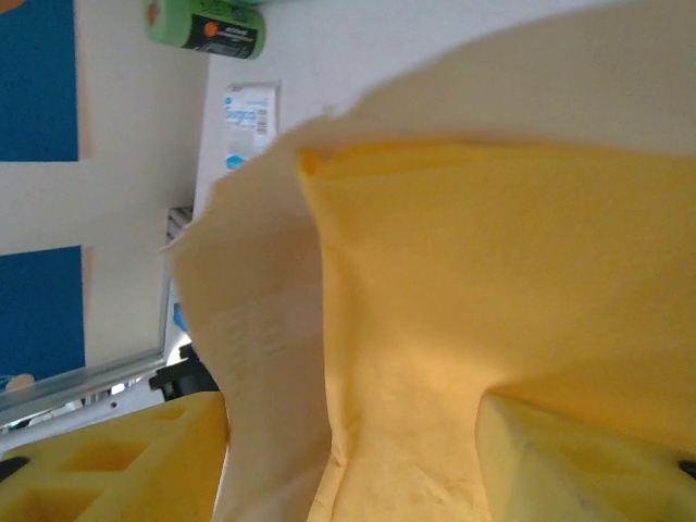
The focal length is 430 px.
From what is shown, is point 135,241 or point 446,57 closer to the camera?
point 446,57

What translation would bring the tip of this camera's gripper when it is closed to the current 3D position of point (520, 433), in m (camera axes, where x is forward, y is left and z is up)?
(-0.021, -0.029, 0.004)

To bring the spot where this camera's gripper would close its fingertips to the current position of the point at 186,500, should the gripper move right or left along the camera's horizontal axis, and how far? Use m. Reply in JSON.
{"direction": "left", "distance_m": 0.029}

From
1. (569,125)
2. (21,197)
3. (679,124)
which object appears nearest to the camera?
(679,124)

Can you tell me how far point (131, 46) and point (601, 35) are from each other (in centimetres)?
50.5

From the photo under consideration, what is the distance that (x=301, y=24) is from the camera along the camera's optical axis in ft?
1.333

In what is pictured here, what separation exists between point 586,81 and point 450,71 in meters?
0.092

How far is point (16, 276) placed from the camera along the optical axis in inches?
21.79

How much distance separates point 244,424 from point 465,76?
280 millimetres

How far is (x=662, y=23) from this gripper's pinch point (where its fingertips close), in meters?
0.264

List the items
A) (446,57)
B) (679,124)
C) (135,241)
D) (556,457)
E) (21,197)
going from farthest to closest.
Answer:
(135,241)
(21,197)
(446,57)
(679,124)
(556,457)

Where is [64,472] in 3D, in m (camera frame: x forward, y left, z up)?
(0.061, 0.041, -0.031)

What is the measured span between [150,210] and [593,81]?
1.930 ft

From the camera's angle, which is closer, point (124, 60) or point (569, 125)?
point (569, 125)

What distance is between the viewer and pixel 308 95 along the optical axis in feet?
1.363

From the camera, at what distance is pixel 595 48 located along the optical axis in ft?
0.807

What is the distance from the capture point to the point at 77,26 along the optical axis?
0.469 meters

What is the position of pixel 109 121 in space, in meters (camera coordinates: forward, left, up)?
(0.538, 0.300, 0.177)

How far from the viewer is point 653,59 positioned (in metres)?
0.228

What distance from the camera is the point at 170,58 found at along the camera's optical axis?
54.8 cm

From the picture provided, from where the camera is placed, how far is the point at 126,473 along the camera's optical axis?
61mm

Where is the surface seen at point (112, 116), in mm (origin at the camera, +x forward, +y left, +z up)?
(538, 296, 183)

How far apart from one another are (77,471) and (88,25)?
565 millimetres

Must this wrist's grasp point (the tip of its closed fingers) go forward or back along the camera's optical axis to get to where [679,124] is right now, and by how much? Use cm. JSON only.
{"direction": "forward", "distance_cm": 13.0}

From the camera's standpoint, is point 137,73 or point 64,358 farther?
point 64,358

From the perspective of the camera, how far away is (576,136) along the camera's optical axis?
0.256 m

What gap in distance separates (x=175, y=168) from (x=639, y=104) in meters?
0.577
